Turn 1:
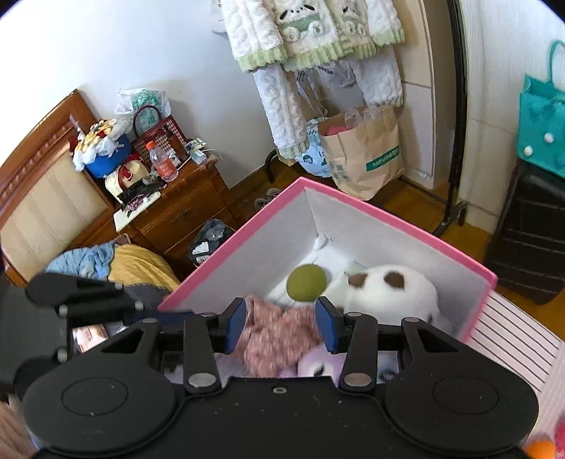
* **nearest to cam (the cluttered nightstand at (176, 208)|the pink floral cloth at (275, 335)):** the pink floral cloth
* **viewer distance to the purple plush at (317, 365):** 8.0 inches
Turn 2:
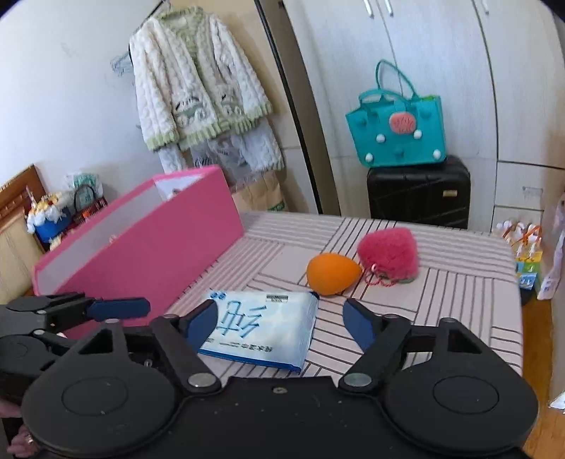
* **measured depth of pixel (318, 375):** 7.2 inches
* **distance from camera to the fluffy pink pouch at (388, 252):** 9.0 inches
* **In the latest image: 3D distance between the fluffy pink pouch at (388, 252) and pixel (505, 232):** 38.6 inches
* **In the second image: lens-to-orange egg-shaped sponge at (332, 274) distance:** 9.4 inches
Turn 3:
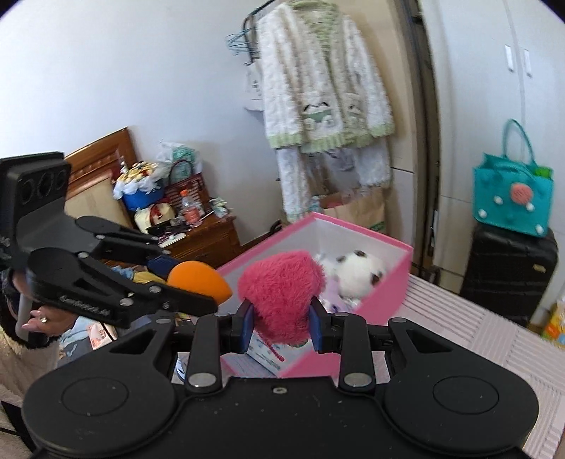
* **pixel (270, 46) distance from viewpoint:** 29.5 inches
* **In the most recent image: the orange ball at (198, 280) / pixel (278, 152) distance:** 35.8 inches
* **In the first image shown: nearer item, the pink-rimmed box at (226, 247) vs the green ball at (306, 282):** the pink-rimmed box
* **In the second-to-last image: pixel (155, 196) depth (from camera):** 18.4 inches
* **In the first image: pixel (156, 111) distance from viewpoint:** 36.5 inches
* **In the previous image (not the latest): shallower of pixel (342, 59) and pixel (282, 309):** pixel (282, 309)
